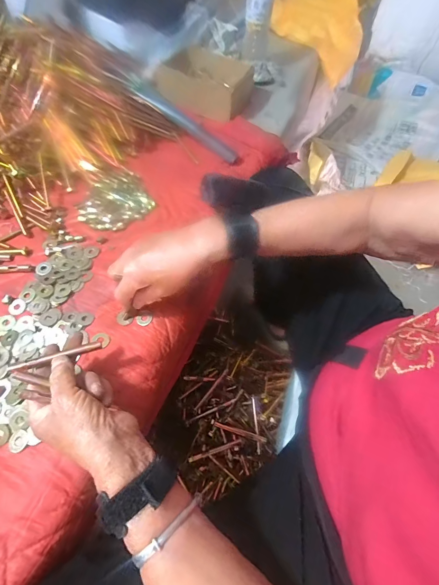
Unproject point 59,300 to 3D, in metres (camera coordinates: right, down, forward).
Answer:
(-0.217, 0.011, 0.416)

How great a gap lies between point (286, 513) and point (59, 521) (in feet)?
0.762

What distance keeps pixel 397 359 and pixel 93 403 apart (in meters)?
0.267

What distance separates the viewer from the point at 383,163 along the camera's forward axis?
130.4cm

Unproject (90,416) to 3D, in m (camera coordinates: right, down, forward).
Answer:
(-0.110, 0.106, 0.261)

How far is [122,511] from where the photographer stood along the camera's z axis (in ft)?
0.778

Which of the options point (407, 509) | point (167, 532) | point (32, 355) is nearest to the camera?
point (407, 509)

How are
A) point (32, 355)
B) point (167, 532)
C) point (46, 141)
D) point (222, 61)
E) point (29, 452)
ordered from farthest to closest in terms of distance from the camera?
1. point (222, 61)
2. point (46, 141)
3. point (32, 355)
4. point (29, 452)
5. point (167, 532)

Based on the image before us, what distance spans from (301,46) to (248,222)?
0.953 meters

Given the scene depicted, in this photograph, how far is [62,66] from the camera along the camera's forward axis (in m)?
0.562

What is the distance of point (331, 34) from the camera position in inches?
38.79

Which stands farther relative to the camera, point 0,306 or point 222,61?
point 222,61

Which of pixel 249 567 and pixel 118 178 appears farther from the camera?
pixel 118 178

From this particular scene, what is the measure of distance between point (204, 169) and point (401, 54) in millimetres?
1710

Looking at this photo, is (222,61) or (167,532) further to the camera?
(222,61)

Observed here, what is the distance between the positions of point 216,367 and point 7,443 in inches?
15.32

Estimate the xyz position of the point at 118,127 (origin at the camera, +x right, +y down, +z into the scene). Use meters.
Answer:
(-0.191, -0.311, 0.578)

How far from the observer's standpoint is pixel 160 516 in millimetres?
239

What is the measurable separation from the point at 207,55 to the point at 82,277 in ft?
2.064

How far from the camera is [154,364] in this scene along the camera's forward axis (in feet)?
1.260

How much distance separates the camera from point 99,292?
42.6 cm

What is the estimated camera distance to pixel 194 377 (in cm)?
60.5

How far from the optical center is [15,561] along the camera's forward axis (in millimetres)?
270
